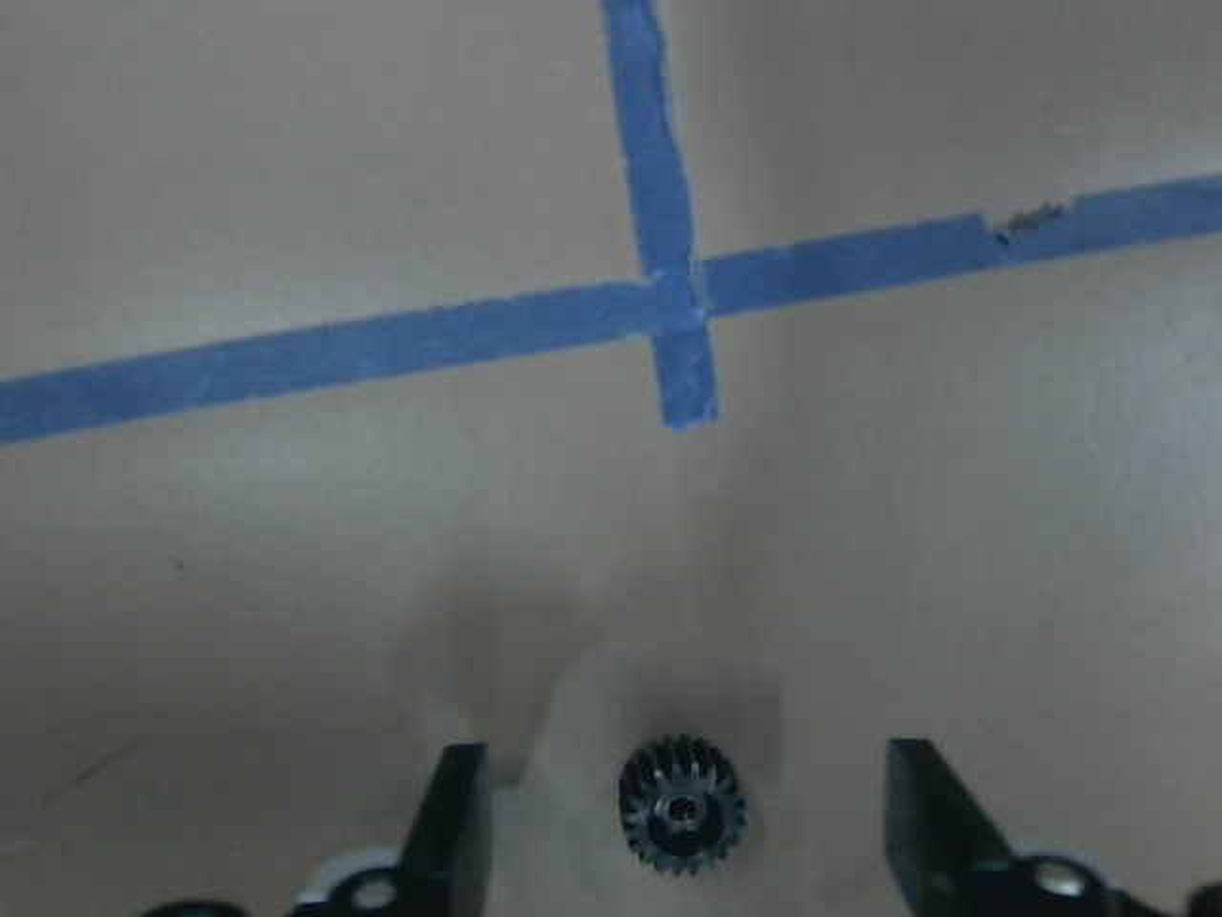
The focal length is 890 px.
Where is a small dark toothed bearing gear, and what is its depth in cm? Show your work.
Pixel: (680, 797)
Edge pixels: (659, 742), (700, 865)
Span in pixels = sqrt((700 - 659)**2 + (865 - 742)**2) = 130 px
True span ~ 2.3 cm
Distance = focal length * true span / span in pixels = 890 * 2.3 / 130 = 15.7 cm
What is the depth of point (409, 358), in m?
0.15
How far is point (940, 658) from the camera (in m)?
0.17
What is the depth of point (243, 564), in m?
0.15
